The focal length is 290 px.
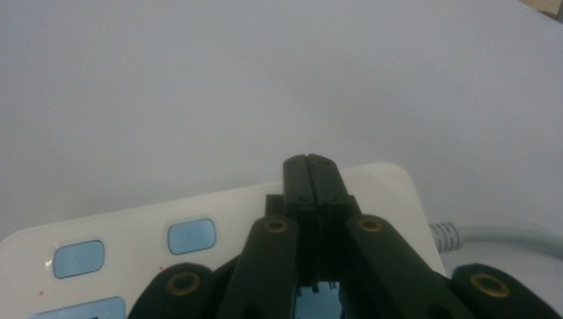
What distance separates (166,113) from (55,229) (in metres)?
0.08

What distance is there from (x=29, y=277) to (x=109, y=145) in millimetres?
71

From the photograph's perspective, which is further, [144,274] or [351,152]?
[351,152]

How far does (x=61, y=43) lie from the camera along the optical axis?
6.90 inches

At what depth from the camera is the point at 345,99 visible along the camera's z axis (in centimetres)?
16.9

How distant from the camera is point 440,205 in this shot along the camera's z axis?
5.89 inches

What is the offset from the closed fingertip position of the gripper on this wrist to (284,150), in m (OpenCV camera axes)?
(-0.007, -0.011, 0.045)

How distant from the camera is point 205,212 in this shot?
0.11 metres

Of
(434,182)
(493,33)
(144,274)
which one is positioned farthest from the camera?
(493,33)

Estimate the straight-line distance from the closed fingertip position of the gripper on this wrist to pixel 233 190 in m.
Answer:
0.03

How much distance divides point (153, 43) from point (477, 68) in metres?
0.20

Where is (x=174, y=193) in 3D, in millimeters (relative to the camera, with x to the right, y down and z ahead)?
(-54, 17, 147)

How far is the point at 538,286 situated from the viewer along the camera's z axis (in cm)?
13.6

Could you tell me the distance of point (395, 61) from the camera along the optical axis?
0.18 meters

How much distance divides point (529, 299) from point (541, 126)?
0.539ft

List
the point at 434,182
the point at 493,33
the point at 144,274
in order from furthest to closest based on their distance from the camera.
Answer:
the point at 493,33
the point at 434,182
the point at 144,274

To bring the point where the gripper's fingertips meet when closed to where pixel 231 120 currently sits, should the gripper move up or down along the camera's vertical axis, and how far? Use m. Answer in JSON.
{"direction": "up", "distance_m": 0.028}

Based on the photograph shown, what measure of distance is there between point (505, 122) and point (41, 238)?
235 millimetres

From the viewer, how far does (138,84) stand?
16.7cm

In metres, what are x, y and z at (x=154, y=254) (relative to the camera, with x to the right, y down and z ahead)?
(-0.048, 0.036, 0.108)

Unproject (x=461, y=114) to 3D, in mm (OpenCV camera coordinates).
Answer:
(106, -26, 168)

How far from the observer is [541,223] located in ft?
0.48

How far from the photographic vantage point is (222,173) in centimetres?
15.1

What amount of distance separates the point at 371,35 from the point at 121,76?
0.16 metres

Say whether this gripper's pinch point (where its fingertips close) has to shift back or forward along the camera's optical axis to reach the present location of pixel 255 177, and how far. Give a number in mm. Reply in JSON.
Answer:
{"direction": "forward", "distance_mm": 39}

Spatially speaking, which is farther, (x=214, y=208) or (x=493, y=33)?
(x=493, y=33)

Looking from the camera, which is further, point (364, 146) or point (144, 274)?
point (364, 146)
